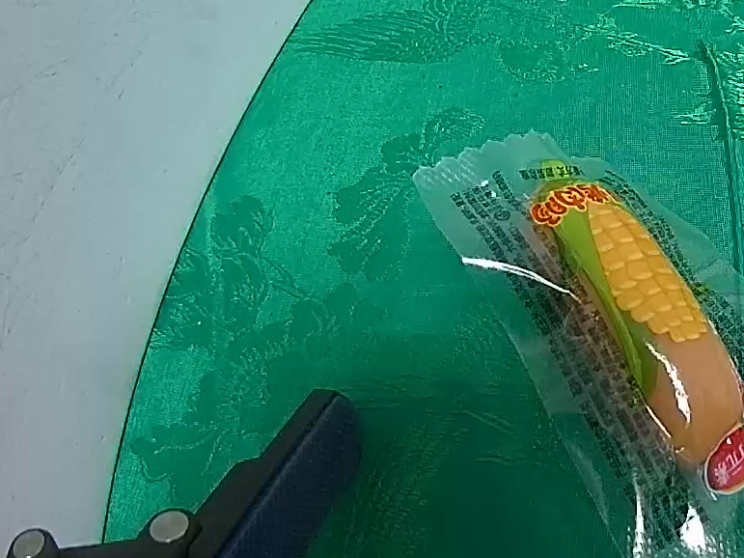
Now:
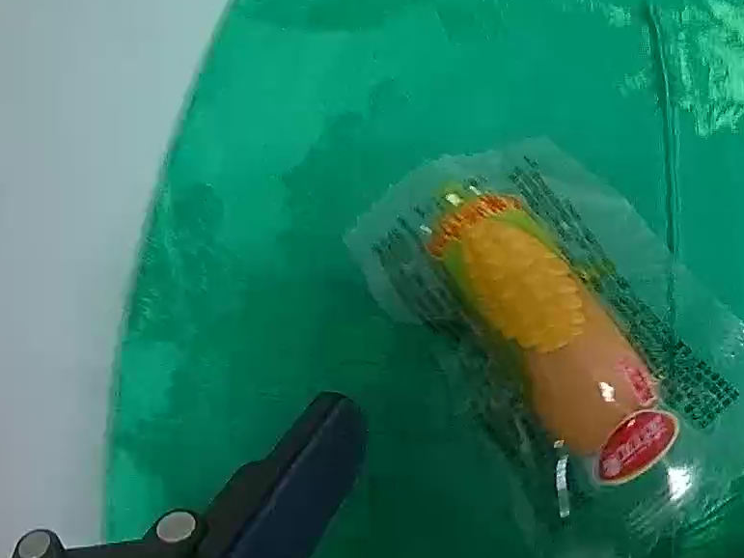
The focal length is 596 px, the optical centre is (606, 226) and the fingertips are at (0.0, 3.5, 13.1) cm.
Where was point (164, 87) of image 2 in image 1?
[218, 103]
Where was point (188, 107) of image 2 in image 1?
[239, 130]
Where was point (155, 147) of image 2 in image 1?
[204, 163]
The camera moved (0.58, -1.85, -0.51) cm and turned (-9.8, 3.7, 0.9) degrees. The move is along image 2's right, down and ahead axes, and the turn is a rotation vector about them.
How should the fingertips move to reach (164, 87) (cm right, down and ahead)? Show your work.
In image 1: (218, 103)
Lens distortion: too large to triangulate
Depth by eye ≈ 14.0 cm
Right of the camera ≈ -13.4 cm
Down from the camera ≈ -4.2 cm
From the fingertips = (right, down, depth) - fingertips = (-13.4, -4.2, 14.0) - (0.0, 3.5, 13.1) = (-13.4, -7.7, 0.9) cm
Would the fingertips close on that exact spot? no
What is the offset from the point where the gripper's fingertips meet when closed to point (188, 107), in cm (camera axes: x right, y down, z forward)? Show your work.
In image 1: (239, 130)
Lens distortion: too large to triangulate
Depth by eye ≈ 15.3 cm
Right of the camera ≈ -13.3 cm
Down from the camera ≈ -3.8 cm
From the fingertips = (right, down, depth) - fingertips = (-13.3, -3.8, 15.3) - (0.0, 3.5, 13.1) = (-13.3, -7.3, 2.2) cm
Would the fingertips close on that exact spot? no
